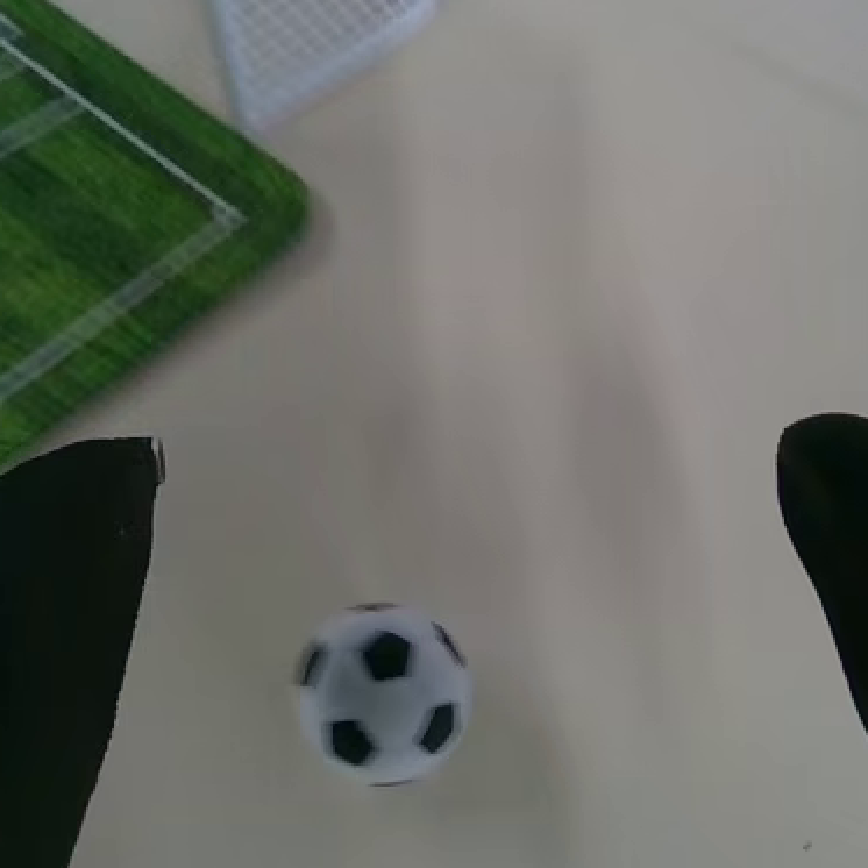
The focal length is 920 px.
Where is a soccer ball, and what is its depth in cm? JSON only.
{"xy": [385, 680], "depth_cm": 10.9}
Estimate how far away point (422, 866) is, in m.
0.117
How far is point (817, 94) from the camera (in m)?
0.213
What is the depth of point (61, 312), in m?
0.166
